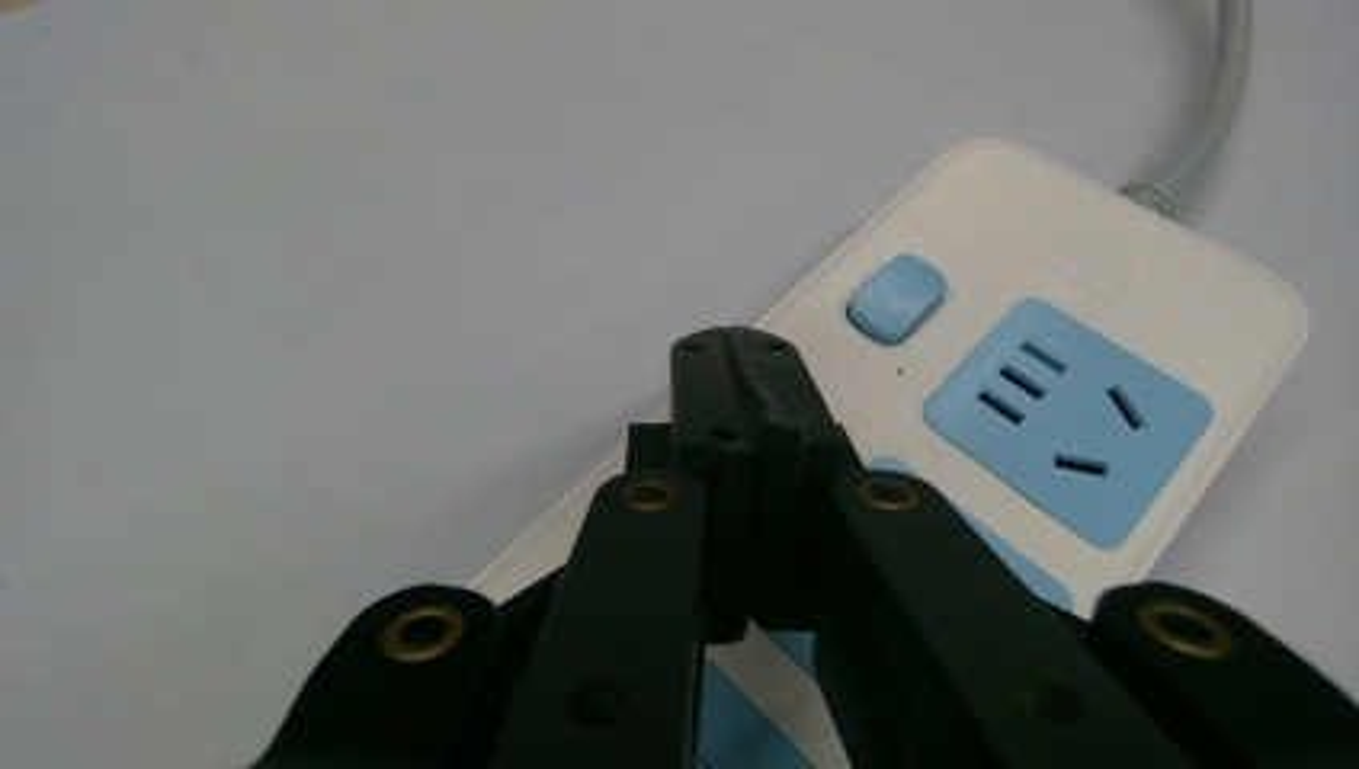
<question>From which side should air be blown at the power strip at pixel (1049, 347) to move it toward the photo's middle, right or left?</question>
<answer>Right.</answer>
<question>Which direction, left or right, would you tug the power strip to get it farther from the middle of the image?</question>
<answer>Right.</answer>
